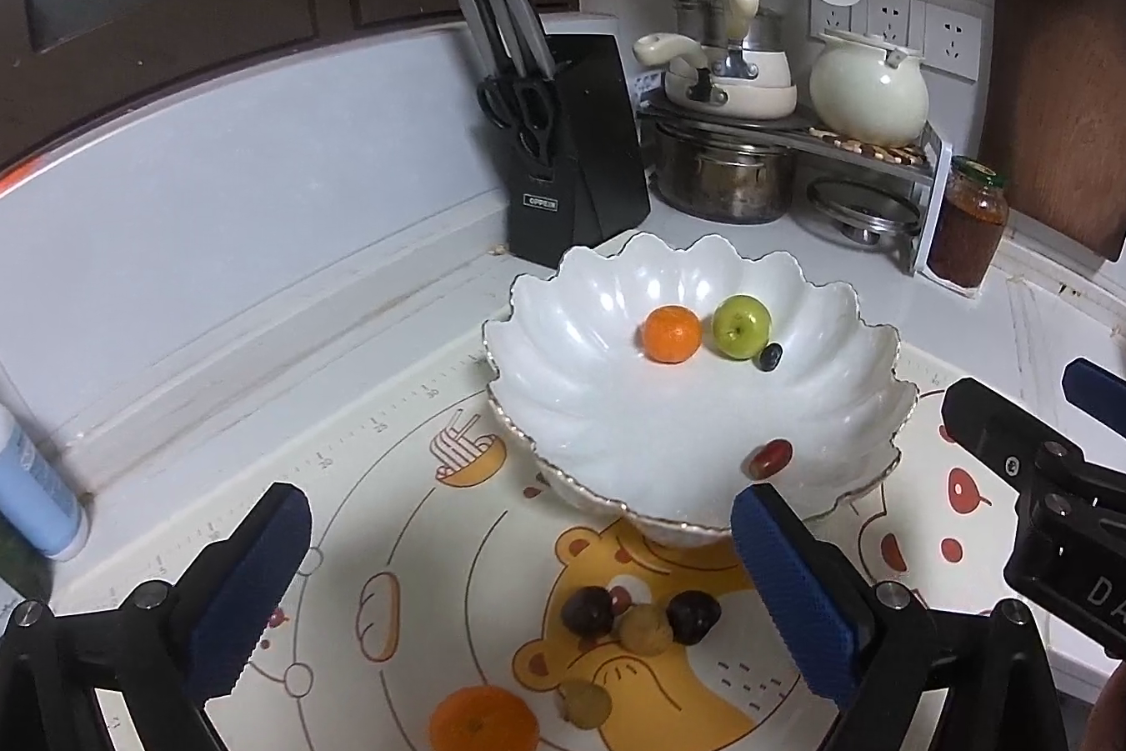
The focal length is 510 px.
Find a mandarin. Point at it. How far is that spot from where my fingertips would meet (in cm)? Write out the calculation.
Where the fingertips would meet: pixel (519, 474), depth: about 13.1 cm
Mandarin: pixel (671, 334), depth: about 36.4 cm
Forward = object depth - fingertip depth = 36.4 - 13.1 = 23.3 cm
Right of the fingertips: about 11.0 cm
Down from the fingertips: about -4.0 cm
Distance = sqrt(forward^2 + right^2 + down^2) = sqrt(23.3^2 + 11.0^2 + (-4.0)^2) = 26.1 cm
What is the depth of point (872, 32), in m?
0.477
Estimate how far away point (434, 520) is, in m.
0.296
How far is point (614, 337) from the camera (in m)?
0.401
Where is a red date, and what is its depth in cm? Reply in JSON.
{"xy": [769, 459], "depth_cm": 27.9}
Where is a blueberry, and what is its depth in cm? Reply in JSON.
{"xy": [771, 357], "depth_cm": 35.3}
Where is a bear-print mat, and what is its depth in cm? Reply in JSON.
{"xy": [394, 551], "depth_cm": 27.9}
